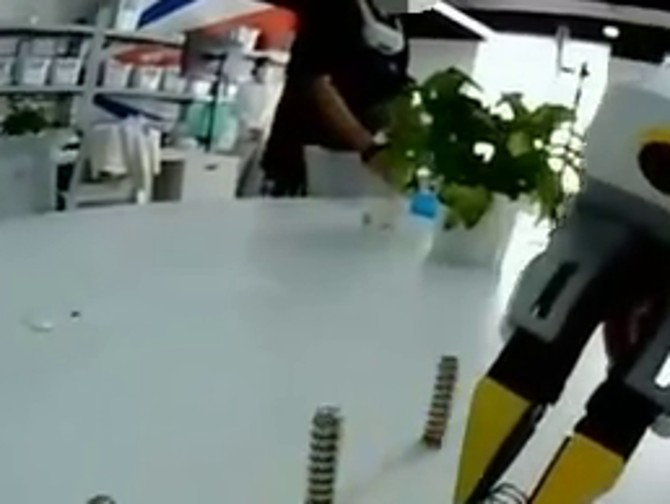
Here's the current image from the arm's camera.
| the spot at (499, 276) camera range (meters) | 0.9 |
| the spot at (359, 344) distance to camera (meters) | 0.5 |
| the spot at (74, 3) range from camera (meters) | 3.7 |
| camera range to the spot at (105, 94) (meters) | 3.9 |
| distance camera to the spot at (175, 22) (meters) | 4.2 |
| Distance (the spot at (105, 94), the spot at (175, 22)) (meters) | 0.9 |
